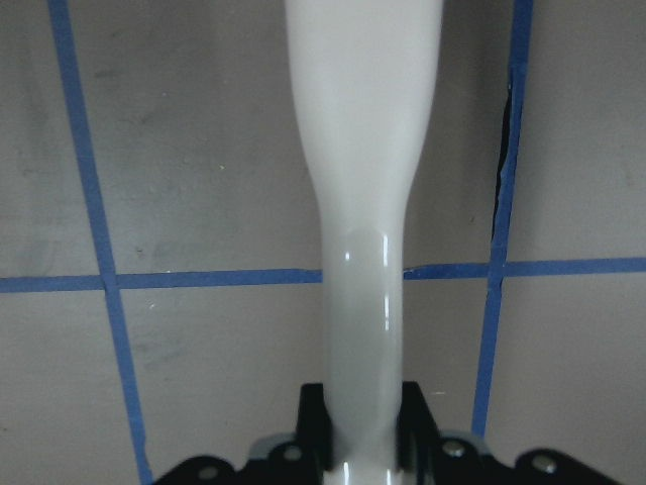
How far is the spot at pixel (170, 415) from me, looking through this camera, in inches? 12.7
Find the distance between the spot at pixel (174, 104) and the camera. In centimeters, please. 25.2
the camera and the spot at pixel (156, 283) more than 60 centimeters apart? no
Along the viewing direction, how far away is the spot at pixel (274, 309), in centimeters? 29.5
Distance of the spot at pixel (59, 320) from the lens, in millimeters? 295
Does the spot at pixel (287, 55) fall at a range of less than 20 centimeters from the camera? no
